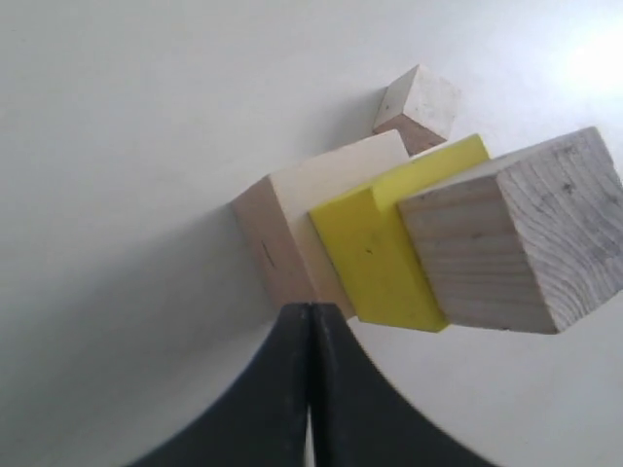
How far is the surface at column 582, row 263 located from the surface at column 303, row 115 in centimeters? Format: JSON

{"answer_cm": 22.1}

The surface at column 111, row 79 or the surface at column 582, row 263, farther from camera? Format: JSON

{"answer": "surface at column 111, row 79"}

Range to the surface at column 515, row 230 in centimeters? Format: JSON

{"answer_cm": 13.1}

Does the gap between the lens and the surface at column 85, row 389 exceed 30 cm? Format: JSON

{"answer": false}

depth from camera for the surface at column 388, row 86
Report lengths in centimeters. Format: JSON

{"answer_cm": 35.5}

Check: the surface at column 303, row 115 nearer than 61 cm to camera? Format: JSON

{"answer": true}

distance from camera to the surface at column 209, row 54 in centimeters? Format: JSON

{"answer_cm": 30.7}

